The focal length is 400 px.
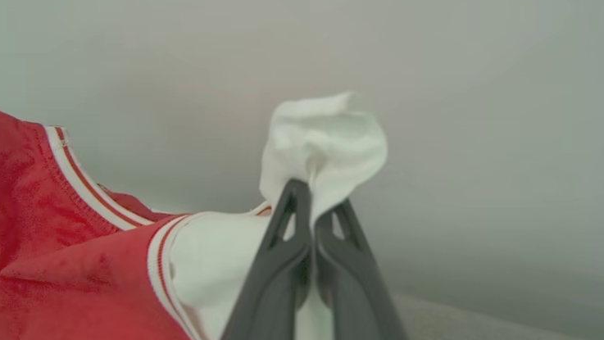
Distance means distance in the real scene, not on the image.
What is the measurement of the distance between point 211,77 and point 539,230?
0.381 metres

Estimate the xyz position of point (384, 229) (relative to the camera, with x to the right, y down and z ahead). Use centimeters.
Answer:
(10.0, 7.2, 48.3)

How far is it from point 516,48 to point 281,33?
19.1cm

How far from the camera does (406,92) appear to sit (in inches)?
13.95

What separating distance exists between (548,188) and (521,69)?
13.6 centimetres

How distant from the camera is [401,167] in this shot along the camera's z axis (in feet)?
1.354

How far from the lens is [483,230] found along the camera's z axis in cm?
44.2

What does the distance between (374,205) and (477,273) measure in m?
0.162

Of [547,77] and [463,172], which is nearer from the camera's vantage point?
[547,77]

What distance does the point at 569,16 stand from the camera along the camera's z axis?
278mm

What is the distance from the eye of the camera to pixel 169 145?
0.489 m

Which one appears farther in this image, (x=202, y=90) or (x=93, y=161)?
(x=93, y=161)

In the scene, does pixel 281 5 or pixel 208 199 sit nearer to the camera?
pixel 281 5

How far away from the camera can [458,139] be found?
372mm

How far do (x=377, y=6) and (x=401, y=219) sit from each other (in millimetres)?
247

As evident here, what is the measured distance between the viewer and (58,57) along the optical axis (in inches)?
17.35

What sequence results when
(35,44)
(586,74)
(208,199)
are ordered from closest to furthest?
(586,74)
(35,44)
(208,199)

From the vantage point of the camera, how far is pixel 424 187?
0.422 metres

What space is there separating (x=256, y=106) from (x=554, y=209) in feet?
1.052

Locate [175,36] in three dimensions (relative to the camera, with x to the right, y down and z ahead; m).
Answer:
(-0.121, -0.128, 0.379)

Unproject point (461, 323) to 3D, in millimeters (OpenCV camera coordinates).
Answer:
(125, 120, 310)

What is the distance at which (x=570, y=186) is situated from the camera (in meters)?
0.373

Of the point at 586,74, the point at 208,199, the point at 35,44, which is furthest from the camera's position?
the point at 208,199
